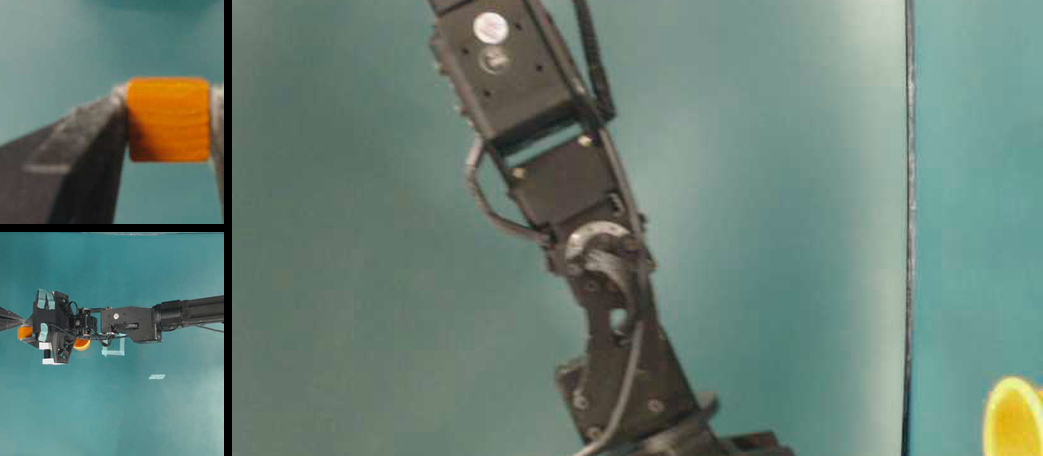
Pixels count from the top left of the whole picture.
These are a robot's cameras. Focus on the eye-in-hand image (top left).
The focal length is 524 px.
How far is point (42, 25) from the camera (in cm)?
31.2
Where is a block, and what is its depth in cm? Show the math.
Pixel: (168, 118)
Opposite edges: (167, 77), (167, 162)
Size in pixels = 162 - 77 = 85 px
True size ≈ 2.4 cm
Distance from the camera = focal length · true size / size in pixels = 524 · 2.4 / 85 = 14.8 cm
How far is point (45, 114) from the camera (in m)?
0.282
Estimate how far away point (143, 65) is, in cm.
30.3
